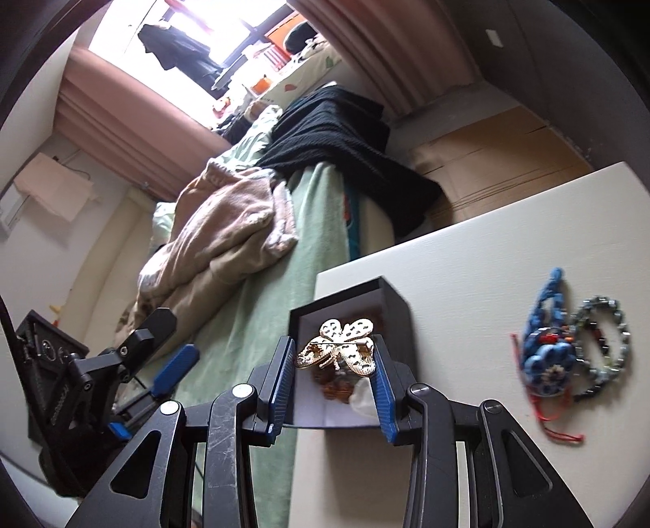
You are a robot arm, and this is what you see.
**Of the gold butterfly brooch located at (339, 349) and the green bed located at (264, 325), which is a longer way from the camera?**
The green bed.

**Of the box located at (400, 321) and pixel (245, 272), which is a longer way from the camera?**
Pixel (245, 272).

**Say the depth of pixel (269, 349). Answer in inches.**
13 inches.

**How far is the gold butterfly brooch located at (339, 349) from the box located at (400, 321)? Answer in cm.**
8 centimetres.

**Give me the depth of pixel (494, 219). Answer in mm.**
200 millimetres.

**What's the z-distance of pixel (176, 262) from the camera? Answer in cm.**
51 centimetres.

